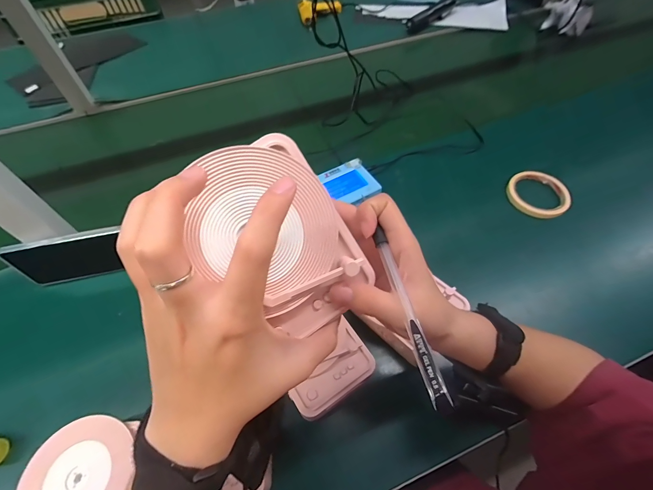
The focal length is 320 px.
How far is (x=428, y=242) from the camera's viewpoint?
1.030 metres

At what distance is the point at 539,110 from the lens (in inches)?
42.56

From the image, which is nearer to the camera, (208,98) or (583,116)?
(208,98)

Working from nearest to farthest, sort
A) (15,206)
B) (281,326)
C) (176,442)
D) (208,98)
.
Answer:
(176,442), (281,326), (15,206), (208,98)

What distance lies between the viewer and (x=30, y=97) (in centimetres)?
75.2

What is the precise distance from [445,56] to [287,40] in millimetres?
450

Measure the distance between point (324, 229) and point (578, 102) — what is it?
3.520 ft

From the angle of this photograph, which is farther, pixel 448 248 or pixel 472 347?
pixel 448 248

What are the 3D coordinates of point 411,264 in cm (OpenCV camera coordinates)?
(6.0, 1.4, 22.3)

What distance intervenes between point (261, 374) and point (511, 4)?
1322 mm

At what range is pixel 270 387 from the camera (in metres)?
0.185

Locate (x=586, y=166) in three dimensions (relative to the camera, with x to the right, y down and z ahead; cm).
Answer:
(82.5, -24.8, 100.0)

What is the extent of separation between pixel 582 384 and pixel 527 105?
1143 millimetres

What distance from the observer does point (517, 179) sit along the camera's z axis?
0.536 m

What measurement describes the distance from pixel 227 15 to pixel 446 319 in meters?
1.111

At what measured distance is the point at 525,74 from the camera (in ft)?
3.312

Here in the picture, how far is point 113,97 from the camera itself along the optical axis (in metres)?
0.726

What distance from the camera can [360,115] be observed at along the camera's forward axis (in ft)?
2.211

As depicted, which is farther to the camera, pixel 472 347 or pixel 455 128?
pixel 455 128

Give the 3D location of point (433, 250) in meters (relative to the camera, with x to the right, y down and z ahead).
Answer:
(0.351, 0.020, 1.035)

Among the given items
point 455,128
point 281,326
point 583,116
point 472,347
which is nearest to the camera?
point 281,326

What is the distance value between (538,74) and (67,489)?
4.436ft

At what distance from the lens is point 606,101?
0.792 meters
